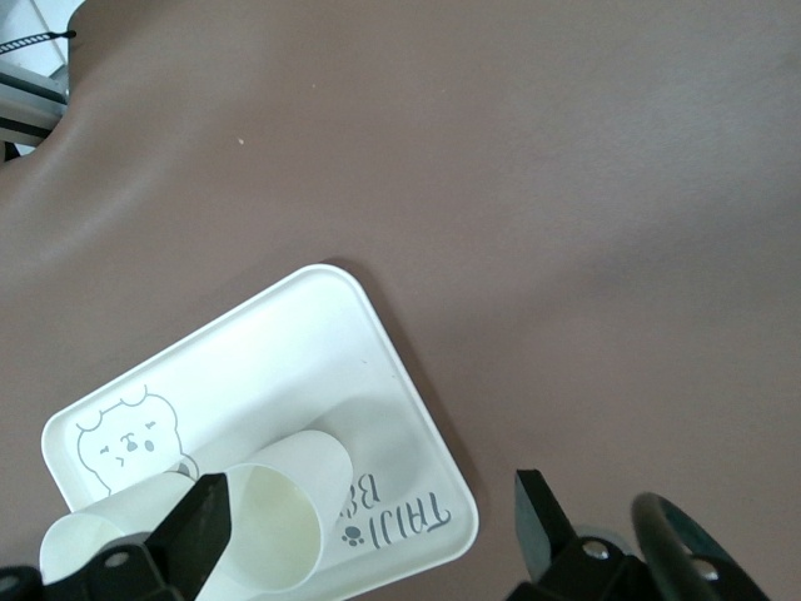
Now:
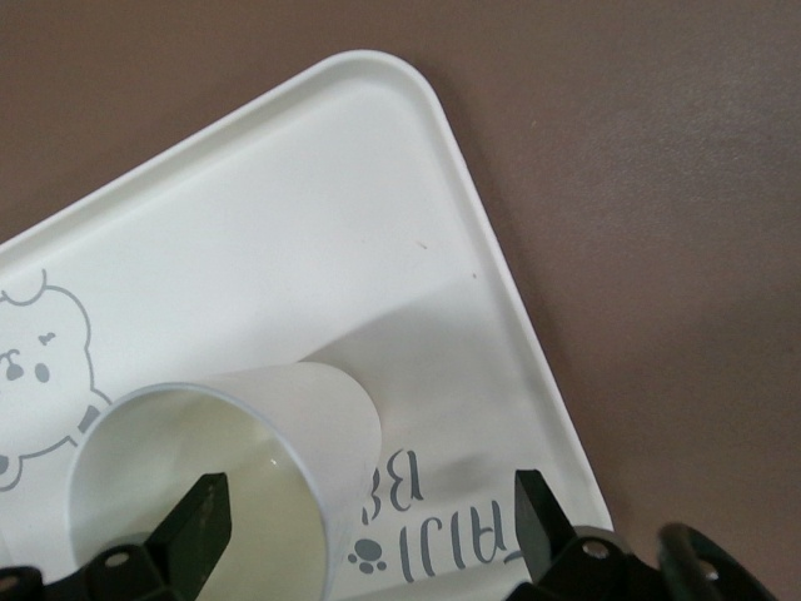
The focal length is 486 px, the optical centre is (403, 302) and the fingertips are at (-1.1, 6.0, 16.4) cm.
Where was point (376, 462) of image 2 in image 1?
[351, 482]
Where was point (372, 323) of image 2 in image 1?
[340, 405]
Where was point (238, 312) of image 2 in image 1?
[263, 402]
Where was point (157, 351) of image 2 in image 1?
[218, 428]
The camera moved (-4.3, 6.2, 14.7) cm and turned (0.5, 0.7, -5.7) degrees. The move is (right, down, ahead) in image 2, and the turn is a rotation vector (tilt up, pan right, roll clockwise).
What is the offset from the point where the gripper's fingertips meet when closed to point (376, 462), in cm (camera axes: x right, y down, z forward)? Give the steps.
Same point in image 1: (351, 482)
Lens distortion: small
Without the rotation = (351, 482) rotated by (-0.5, -0.7, 5.7) degrees = (327, 481)
Shift in x = 327 - 376 = -49 px
Pixels from centre = 327 - 403 = -76 px
Depth = (focal length * move right - pixels from centre * move ahead) / shift = (486 * (-4.3) - (-76) * 14.7) / (-49) = (-2089.8 - (-1117.2)) / (-49) = -972.6 / (-49) = 19.8 cm
Right of the camera = (x - centre x) * depth / focal length = (376 - 403) * 19.8 / 486 = -1.1 cm
Down from the camera = (y - centre y) * depth / focal length = (462 - 302) * 19.8 / 486 = 6.5 cm
Offset = (right, down, depth) - fingertips = (-1.1, 6.5, 19.8) - (-1.1, 6.0, 16.4) = (0.0, 0.5, 3.4) cm
Between the fingers? no
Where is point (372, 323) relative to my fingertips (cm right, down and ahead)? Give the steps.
Same point in image 1: (340, 405)
Lens distortion: small
Without the rotation = (340, 405) rotated by (-0.5, -0.7, 5.7) degrees = (324, 403)
Shift in y = 403 - 323 = 80 px
Pixels from centre = 403 - 302 = 101 px
Depth = (focal length * move down - pixels from centre * move ahead) / shift = (486 * 6.2 - 101 * 14.7) / 80 = (3013.2 - 1484.7) / 80 = 1528.5 / 80 = 19.1 cm
Right of the camera = (x - centre x) * depth / focal length = (372 - 403) * 19.1 / 486 = -1.2 cm
Down from the camera = (y - centre y) * depth / focal length = (323 - 302) * 19.1 / 486 = 0.8 cm
Offset = (right, down, depth) - fingertips = (-1.2, 0.8, 19.1) - (-1.1, 6.0, 16.4) = (-0.1, -5.2, 2.7) cm
Between the fingers? no
